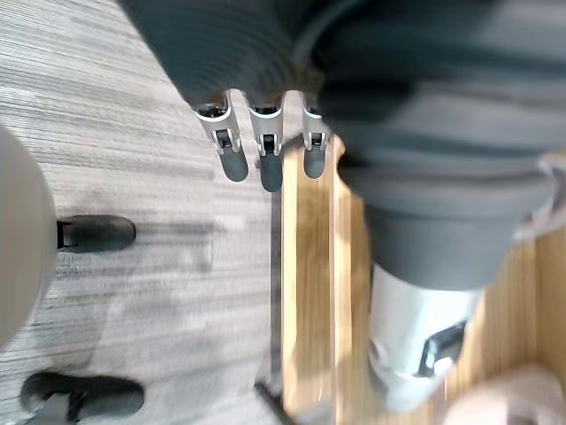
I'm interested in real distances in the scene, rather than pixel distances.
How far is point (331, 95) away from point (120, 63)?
62.1 centimetres

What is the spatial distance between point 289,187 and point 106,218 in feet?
1.125

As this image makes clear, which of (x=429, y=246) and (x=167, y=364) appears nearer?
(x=429, y=246)

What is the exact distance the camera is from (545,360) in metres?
0.336

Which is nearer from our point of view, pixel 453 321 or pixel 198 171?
pixel 453 321

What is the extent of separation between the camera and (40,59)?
0.455 meters

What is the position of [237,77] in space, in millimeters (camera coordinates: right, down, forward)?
(-14, -38, 72)

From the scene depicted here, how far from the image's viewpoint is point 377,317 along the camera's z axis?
0.109 m

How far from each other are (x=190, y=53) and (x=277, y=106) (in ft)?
0.109

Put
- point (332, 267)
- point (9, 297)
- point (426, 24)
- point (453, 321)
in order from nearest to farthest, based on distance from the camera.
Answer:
1. point (426, 24)
2. point (453, 321)
3. point (9, 297)
4. point (332, 267)

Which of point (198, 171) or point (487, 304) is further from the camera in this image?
point (198, 171)

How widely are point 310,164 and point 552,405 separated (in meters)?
0.359

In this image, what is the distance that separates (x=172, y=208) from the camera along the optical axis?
539 mm

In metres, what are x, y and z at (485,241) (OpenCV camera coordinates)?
(0.051, 0.006, 0.070)

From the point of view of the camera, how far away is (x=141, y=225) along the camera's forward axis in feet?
1.680

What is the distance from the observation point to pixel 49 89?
0.459 meters

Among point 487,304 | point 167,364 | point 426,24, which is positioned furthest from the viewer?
point 167,364

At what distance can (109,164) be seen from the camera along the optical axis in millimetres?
492

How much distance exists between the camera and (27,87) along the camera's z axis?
44.5cm

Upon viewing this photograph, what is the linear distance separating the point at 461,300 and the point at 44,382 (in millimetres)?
616

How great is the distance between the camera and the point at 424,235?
64mm

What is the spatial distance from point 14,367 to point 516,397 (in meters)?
0.684

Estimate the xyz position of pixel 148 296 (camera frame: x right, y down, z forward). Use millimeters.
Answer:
(-275, 146, 514)
